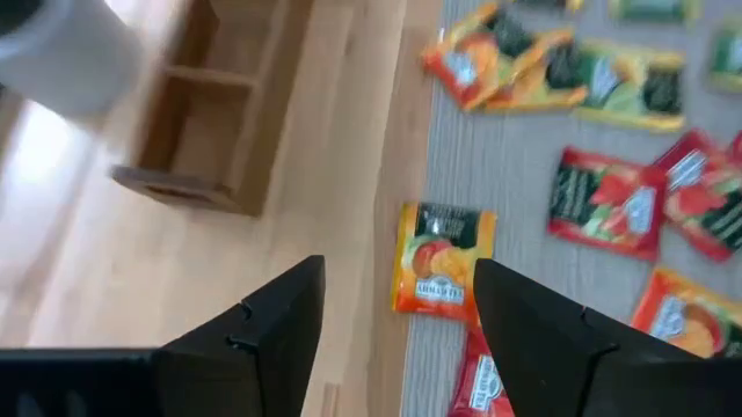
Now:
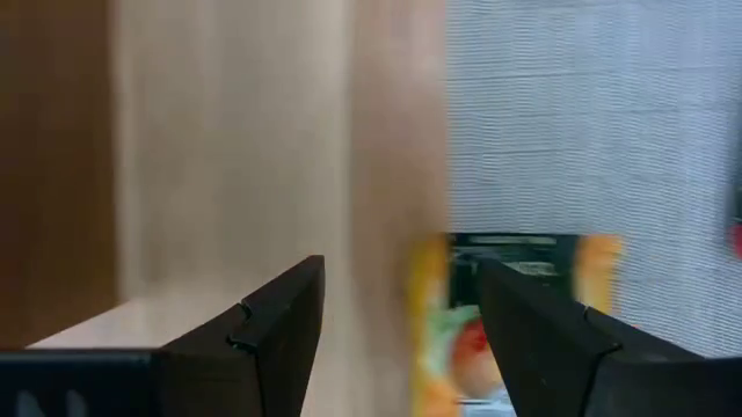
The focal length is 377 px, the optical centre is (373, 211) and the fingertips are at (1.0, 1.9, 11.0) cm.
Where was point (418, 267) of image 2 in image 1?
[403, 214]
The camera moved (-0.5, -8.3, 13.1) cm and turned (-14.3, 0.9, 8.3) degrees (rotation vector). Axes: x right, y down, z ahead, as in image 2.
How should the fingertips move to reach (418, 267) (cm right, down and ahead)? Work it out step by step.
In image 1: (403, 214)
Lens distortion: small
With the camera's turn undone = (403, 214) rotated by (14.3, -0.9, -8.3) degrees = (391, 114)
Shift in y = 114 - 267 = -153 px
Pixels from centre = 114 - 211 = -97 px
Depth = (focal length * move down - pixels from centre * move ahead) / shift = (377 * (-8.3) - (-97) * 13.1) / (-153) = (-3129.1 - (-1270.7)) / (-153) = -1858.4 / (-153) = 12.1 cm
Right of the camera = (x - centre x) * depth / focal length = (418 - 373) * 12.1 / 377 = 1.4 cm
Down from the camera = (y - centre y) * depth / focal length = (267 - 211) * 12.1 / 377 = 1.8 cm
From the fingertips = (right, down, depth) - fingertips = (1.4, 1.8, 12.1) - (1.0, 1.9, 11.0) = (0.4, -0.1, 1.1) cm
Would closing now pinch that exact spot? maybe
